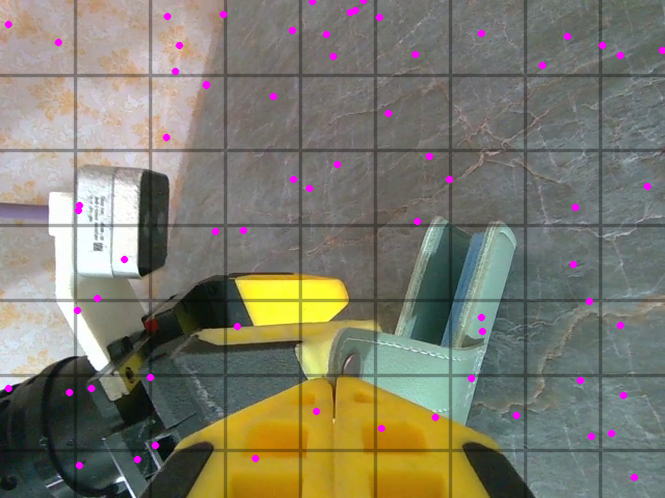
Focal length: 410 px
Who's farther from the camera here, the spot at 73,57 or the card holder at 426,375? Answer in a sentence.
Between the card holder at 426,375 and the spot at 73,57, the one that lies farther from the camera is the spot at 73,57.
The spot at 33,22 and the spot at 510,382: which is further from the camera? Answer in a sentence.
As for the spot at 33,22 and the spot at 510,382, the farther away is the spot at 33,22.
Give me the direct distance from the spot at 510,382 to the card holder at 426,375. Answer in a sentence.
Between the spot at 510,382 and the card holder at 426,375, the distance is 8.1 cm.
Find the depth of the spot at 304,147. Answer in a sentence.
The range from the camera to the spot at 304,147 is 34.4 cm.
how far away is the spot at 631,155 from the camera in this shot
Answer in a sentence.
From where the picture was taken, the spot at 631,155 is about 16.4 cm away.
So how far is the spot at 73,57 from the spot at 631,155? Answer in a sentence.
Between the spot at 73,57 and the spot at 631,155, the distance is 62.6 cm.
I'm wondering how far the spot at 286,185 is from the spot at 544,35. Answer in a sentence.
A string stretched from the spot at 544,35 to the spot at 286,185 would measure 21.8 cm.
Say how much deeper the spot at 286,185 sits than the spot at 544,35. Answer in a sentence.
Compared with the spot at 544,35, the spot at 286,185 is farther from the lens by 15.1 cm.
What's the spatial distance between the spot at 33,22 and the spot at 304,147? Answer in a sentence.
The distance of the spot at 33,22 from the spot at 304,147 is about 42.6 cm.
